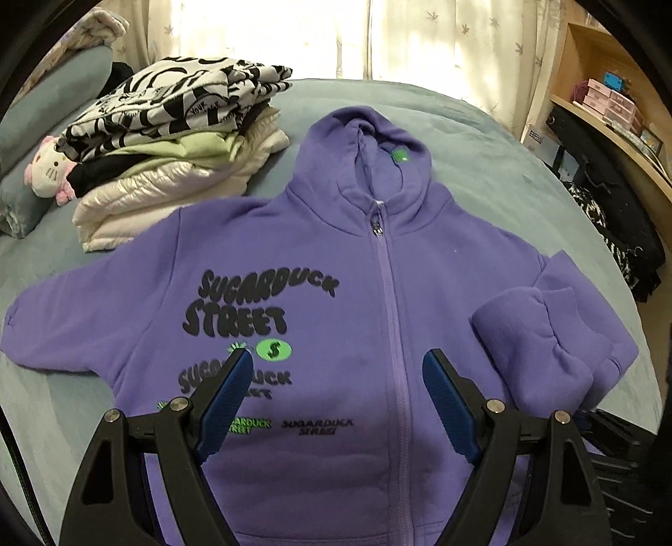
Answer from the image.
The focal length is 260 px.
Question: How far would I have to move to get from the grey-blue bed at (475, 139) to the surface at (344, 161) in a straight line? [centimeters] Answer in JSON.
Answer: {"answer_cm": 45.0}

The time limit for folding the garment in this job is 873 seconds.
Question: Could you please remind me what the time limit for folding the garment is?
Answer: 873 seconds

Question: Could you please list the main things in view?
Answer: Hoodie, bed, folded fabrics, plush toy, curtains, shelf, black bag, gripper

Question: The surface at (278, 81) farther than the surface at (323, 300) by? [centimeters] Answer in JSON.
Answer: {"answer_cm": 7.0}

Question: Find which of the grey-blue bed at (475, 139) and the purple hoodie at (441, 273) lies farther from the camera. Answer in JSON.
Answer: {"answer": "grey-blue bed"}

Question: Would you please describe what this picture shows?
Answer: A purple zip-up hoodie with printed lettering is spread out on a bed in front of a black gripper, with a stack of folded fabric items behind it.

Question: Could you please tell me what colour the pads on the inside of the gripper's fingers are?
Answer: The pads are dark blue.

